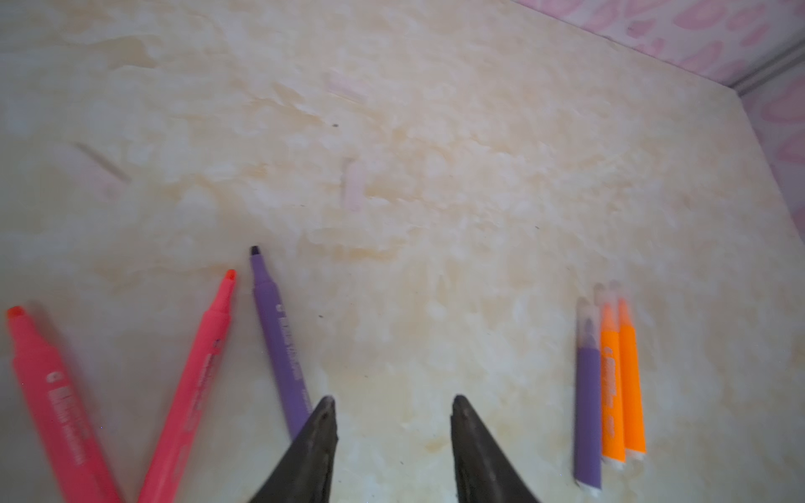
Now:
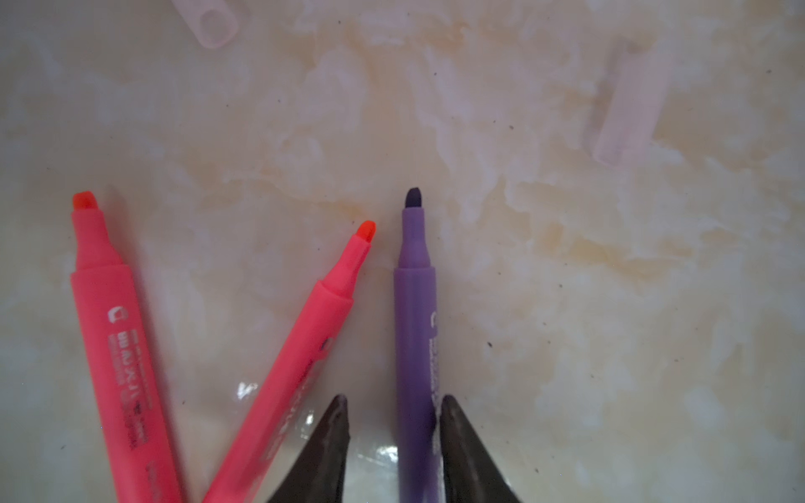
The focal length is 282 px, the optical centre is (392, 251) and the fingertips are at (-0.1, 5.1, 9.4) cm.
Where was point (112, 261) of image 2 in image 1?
[43, 344]
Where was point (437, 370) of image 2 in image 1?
[289, 335]
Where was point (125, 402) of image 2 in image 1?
[68, 434]
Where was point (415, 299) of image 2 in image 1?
[267, 302]
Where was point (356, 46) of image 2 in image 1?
[205, 184]
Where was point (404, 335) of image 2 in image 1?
[264, 322]
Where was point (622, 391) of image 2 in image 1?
[396, 316]
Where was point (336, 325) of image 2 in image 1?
[223, 331]
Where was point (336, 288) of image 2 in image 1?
[218, 308]
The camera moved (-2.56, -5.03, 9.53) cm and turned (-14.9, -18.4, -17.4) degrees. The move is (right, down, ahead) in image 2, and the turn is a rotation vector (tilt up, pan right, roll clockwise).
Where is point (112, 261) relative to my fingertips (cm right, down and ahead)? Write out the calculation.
Same point in image 1: (43, 344)
Lens distortion: small
Without the rotation = (43, 344) rotated by (14.9, 18.4, 17.4) degrees = (213, 187)
Shift in x = 213 − 112 = 101 px
Pixels from centre = 213 − 392 = -179 px
Depth = (focal length × move right − pixels from centre × move ahead) ÷ shift = (282 × (-2.56) − (-179) × 9.53) ÷ 101 = (-721.92 − (-1705.87)) ÷ 101 = 983.95 ÷ 101 = 9.7 cm
Right of the camera = (x − centre x) × depth ÷ focal length = (112 − 392) × 9.7 ÷ 282 = -9.6 cm
Down from the camera = (y − centre y) × depth ÷ focal length = (261 − 251) × 9.7 ÷ 282 = 0.3 cm
From the fingertips = (right, down, depth) − fingertips = (-9.6, 0.3, 9.7) − (-0.1, 5.1, 9.4) = (-9.5, -4.8, 0.3) cm
If I closed now, would that point be between the fingertips? no
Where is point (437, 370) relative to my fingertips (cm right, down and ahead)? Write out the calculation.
Same point in image 1: (289, 335)
Lens distortion: small
Without the rotation = (289, 335) rotated by (14.9, 18.4, 17.4) degrees = (377, 239)
Shift in y = 239 − 370 = -131 px
Pixels from centre = 239 − 251 = -12 px
Depth = (focal length × move down − pixels from centre × move ahead) ÷ shift = (282 × (-5.03) − (-12) × 9.53) ÷ (-131) = (-1418.46 − (-114.36)) ÷ (-131) = -1304.1 ÷ (-131) = 10.0 cm
Right of the camera ≈ 1.6 cm
Down from the camera ≈ 4.0 cm
From the fingertips = (right, down, depth) − fingertips = (1.6, 4.0, 10.0) − (-0.1, 5.1, 9.4) = (1.7, -1.1, 0.6) cm
If I closed now, would that point be between the fingertips? maybe
